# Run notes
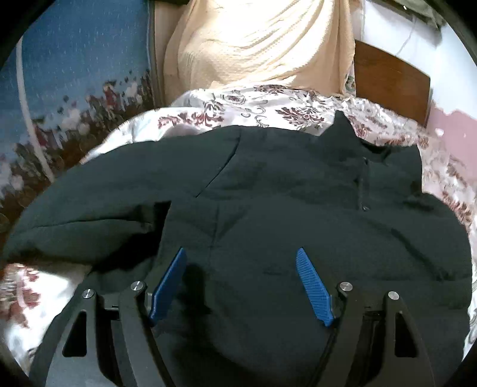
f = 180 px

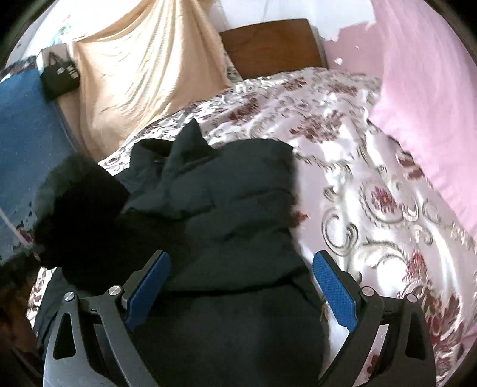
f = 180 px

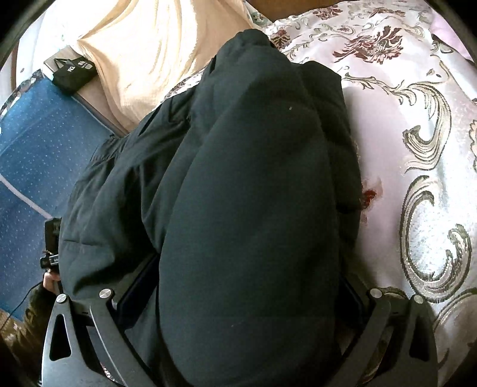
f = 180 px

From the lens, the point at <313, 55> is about 20.9 cm away.
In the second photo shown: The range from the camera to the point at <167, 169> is 36.0 cm.
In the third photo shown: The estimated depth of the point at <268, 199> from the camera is 6.1 cm.
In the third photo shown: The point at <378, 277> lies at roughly 6.2 cm from the camera.
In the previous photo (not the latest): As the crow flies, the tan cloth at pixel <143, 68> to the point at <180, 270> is 132.2 cm.
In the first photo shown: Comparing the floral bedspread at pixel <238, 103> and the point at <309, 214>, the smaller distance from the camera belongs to the point at <309, 214>.
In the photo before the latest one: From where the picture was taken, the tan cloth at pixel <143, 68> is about 86.3 cm away.
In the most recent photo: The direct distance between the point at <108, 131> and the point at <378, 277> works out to 153.2 cm.
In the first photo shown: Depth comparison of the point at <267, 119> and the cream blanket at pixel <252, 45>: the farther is the cream blanket at pixel <252, 45>.
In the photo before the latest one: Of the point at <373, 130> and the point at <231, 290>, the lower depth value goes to the point at <231, 290>.
